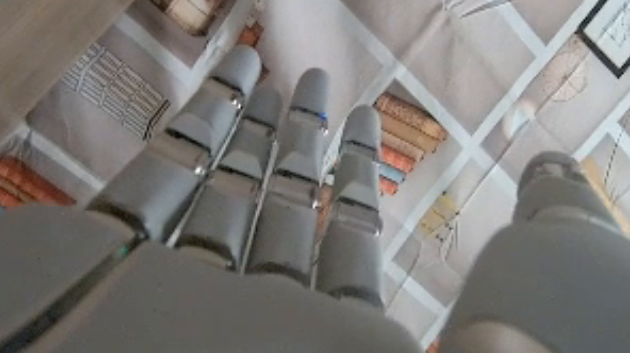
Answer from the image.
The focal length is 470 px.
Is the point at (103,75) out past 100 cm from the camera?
No
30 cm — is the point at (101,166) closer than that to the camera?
No
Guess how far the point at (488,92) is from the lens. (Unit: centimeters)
I'd estimate 63.2 cm.
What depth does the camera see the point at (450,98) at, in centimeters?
Roughly 63.2 cm.
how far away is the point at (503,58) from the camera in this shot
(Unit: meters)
It's about 0.621 m away.
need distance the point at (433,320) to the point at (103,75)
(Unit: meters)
Close to 0.559 m.
